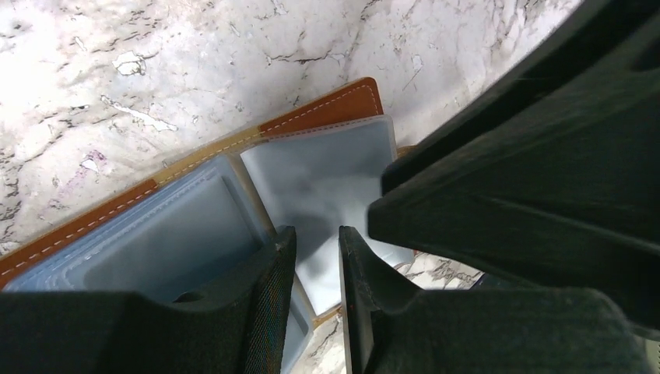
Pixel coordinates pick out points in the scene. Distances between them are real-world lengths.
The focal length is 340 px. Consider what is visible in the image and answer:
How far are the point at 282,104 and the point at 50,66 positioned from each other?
0.246ft

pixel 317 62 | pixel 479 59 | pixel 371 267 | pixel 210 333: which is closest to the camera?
pixel 210 333

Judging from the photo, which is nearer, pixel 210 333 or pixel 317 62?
pixel 210 333

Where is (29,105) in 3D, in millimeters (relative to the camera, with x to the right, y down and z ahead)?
(-89, -25, 98)

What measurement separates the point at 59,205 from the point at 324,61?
111mm

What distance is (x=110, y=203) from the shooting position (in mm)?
112

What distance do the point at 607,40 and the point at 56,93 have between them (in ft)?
0.498

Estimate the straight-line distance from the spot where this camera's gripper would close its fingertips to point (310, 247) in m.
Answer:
0.010

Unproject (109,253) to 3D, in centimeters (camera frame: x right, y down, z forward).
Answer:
(-6.6, 1.8, 9.9)

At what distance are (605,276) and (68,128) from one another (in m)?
0.158

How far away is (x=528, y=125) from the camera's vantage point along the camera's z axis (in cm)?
7.4

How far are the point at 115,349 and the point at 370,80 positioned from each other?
0.487ft

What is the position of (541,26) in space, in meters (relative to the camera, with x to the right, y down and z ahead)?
(0.141, -0.111, 0.226)

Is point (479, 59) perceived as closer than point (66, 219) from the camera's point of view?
No

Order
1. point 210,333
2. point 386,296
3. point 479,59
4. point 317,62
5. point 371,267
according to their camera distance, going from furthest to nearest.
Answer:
point 479,59, point 317,62, point 371,267, point 386,296, point 210,333

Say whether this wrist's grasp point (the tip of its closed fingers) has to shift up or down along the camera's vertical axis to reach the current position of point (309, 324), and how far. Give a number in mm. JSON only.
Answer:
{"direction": "down", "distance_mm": 44}

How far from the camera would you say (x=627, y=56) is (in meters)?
0.063

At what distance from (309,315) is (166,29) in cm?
13.1

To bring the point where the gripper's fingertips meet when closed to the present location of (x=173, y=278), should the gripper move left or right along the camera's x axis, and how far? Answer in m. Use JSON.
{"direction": "left", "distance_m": 0.045}

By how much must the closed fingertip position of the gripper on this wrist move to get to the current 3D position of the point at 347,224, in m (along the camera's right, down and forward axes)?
(0.014, -0.003, 0.010)

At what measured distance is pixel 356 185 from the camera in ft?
0.517

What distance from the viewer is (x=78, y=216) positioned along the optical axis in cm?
11.0

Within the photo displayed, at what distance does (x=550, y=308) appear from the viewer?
33 millimetres

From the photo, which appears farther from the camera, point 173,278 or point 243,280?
point 173,278

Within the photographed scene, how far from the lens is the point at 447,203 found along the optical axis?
0.304 feet

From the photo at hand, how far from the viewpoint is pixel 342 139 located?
149 millimetres

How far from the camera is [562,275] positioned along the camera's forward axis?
0.292 feet
